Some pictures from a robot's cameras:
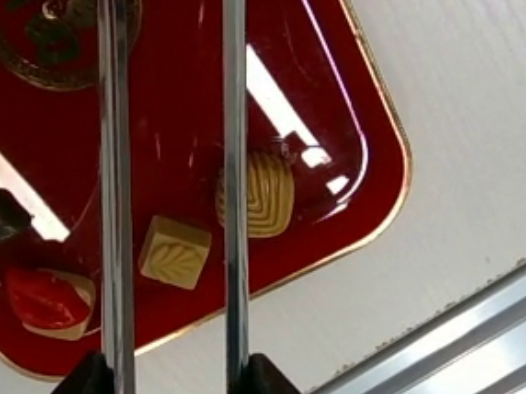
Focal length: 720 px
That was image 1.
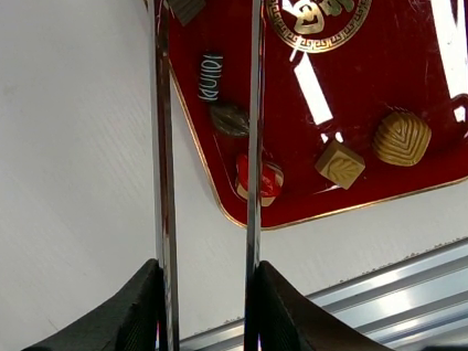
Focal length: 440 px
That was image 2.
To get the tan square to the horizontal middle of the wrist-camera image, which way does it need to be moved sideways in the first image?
right
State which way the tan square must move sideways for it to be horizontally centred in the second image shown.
left
